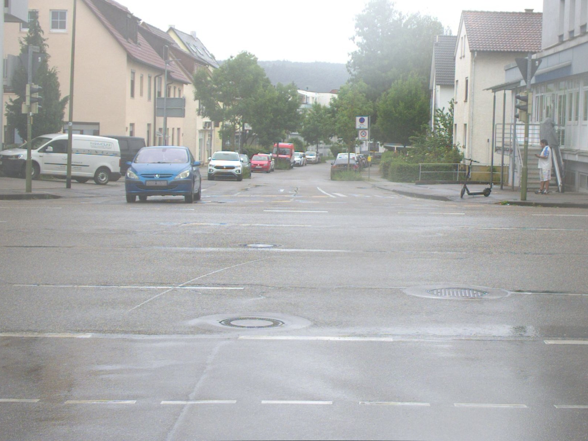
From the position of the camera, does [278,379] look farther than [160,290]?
No

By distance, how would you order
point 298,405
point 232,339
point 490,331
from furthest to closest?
point 490,331, point 232,339, point 298,405

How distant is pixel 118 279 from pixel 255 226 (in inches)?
304

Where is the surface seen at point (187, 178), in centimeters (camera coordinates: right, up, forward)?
(-272, 107, 3213)

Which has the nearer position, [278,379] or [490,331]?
[278,379]

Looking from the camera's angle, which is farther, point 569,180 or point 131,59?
point 131,59

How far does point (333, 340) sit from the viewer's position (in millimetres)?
12290

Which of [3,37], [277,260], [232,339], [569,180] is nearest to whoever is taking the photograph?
[232,339]

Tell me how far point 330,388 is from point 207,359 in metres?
1.80

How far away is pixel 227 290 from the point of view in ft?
52.1

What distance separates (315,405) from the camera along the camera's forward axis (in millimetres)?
9038

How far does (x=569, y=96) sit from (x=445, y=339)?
3667cm

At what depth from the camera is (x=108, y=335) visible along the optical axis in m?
12.6

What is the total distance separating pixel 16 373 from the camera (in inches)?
414

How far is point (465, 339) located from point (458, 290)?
3.51 m

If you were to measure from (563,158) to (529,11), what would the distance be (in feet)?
132

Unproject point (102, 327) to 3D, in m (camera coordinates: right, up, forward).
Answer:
(-2.00, -1.11, 13.20)

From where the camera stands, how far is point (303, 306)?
1453cm

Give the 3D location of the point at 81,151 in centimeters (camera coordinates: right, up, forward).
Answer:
(-666, 215, 3957)

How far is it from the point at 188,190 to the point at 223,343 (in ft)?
66.1

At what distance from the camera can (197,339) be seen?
12358 millimetres

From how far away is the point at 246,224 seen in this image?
24.6m

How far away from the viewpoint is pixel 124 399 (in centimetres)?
932
